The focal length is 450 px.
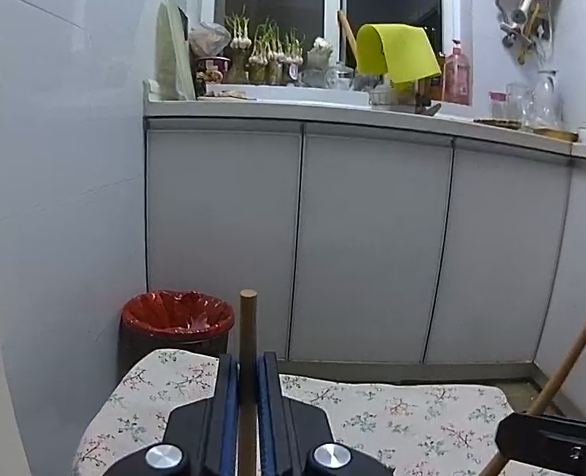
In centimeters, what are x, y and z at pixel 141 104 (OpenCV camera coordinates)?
(-36.8, -33.5, 103.6)

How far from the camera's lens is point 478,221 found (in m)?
1.153

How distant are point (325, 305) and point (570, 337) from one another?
0.724m

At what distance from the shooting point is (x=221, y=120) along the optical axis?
42.41 inches

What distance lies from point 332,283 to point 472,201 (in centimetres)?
43.9

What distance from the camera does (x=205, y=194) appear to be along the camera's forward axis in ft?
3.662

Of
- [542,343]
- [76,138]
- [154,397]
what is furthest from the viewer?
[542,343]

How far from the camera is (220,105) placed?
3.458 feet

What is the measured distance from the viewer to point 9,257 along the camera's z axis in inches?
19.78

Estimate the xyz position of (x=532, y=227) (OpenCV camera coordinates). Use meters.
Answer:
(0.688, -0.037, 1.158)

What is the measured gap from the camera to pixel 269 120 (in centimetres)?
108.1

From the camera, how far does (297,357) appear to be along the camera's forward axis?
4.004 ft

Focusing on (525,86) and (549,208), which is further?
(525,86)

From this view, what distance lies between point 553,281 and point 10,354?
1363 mm

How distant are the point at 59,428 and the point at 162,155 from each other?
0.705 meters

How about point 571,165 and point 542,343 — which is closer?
point 571,165

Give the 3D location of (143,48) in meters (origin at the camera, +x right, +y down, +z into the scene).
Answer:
(-0.362, -0.479, 1.010)

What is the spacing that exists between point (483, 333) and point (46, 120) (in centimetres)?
122.2

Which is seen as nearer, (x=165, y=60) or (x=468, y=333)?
(x=165, y=60)

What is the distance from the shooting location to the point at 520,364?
4.129 feet

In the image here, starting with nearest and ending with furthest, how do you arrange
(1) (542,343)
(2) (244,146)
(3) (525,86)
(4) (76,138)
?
(4) (76,138), (2) (244,146), (1) (542,343), (3) (525,86)

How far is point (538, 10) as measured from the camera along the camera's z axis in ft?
4.804

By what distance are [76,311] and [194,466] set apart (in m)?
0.745
